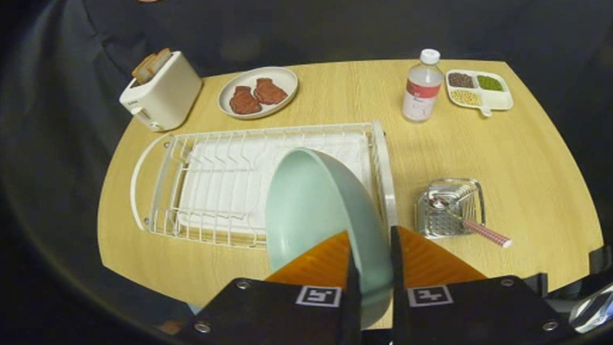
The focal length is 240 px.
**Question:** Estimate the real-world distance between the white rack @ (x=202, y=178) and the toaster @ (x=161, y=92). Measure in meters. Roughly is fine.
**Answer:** I get 0.22 m.

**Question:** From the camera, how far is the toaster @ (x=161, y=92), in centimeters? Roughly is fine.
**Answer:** That's 46 cm.

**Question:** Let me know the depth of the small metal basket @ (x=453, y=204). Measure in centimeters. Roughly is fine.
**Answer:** 32 cm.

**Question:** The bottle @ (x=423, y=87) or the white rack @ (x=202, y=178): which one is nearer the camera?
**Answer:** Going with the bottle.

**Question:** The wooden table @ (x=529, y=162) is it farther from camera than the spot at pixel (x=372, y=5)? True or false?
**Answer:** false

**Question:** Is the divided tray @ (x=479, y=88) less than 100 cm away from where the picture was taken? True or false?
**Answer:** true

